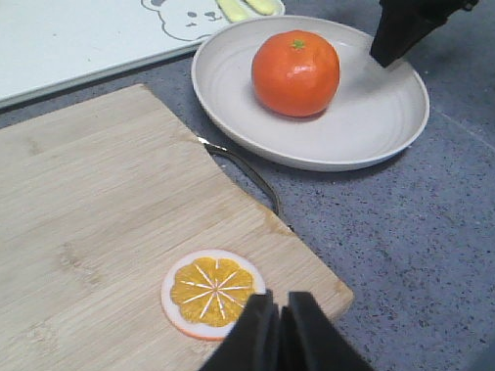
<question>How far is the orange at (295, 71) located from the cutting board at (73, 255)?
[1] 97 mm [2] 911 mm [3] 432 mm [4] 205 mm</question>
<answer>4</answer>
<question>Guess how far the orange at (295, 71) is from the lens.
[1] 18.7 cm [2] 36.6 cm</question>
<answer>2</answer>
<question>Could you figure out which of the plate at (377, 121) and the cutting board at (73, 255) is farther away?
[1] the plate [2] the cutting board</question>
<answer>1</answer>
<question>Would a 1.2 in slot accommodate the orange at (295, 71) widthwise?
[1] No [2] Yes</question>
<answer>1</answer>
